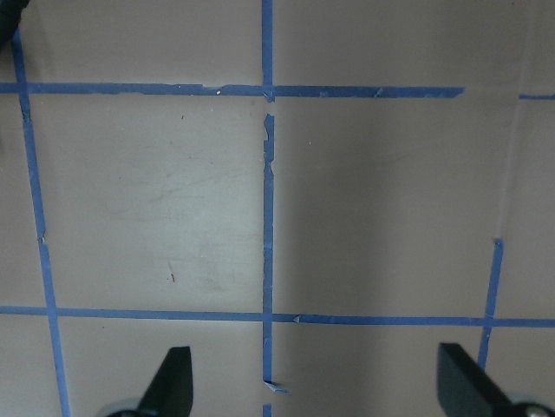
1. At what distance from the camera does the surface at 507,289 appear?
43.1 cm
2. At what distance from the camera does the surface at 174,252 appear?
43.1 cm
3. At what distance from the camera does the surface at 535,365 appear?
45.3 cm
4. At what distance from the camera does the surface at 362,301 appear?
43.9 cm
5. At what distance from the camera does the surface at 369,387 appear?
46.5 cm
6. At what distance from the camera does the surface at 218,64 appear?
38.2 cm
